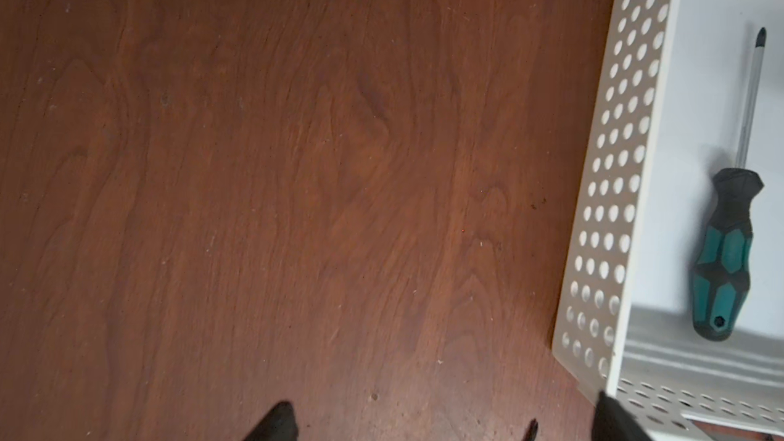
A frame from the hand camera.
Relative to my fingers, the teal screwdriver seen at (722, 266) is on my right.
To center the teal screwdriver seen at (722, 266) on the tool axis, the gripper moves 18.3 cm right and 8.3 cm down.
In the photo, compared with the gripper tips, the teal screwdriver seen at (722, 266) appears higher.
